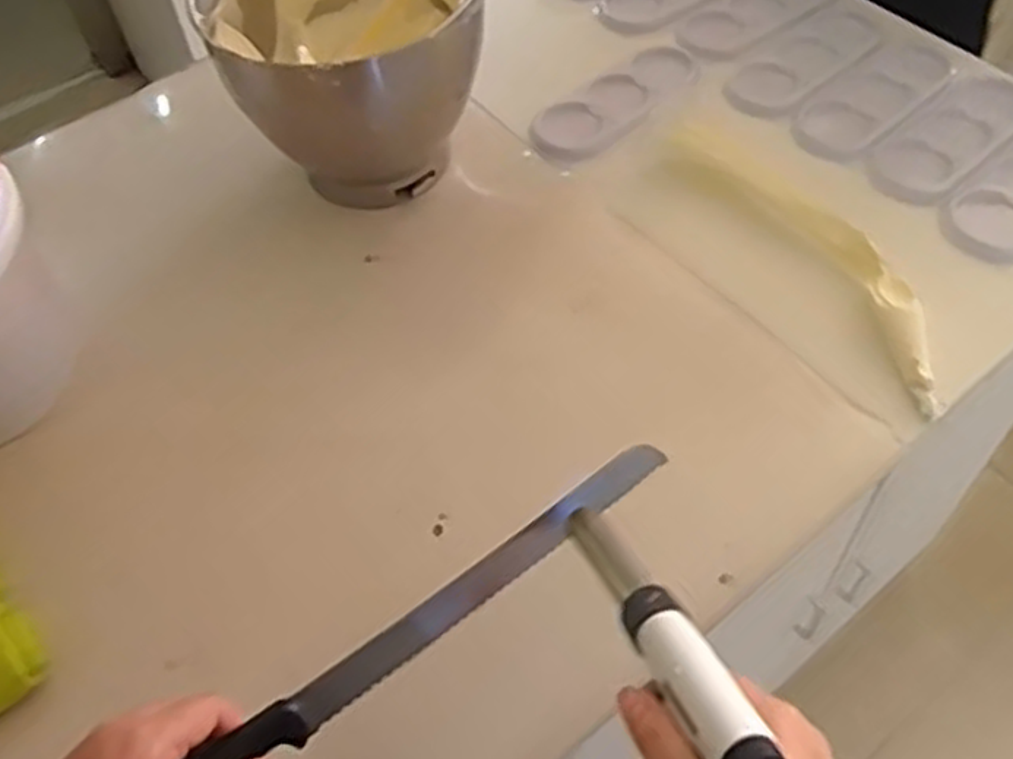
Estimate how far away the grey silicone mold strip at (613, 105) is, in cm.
97.8
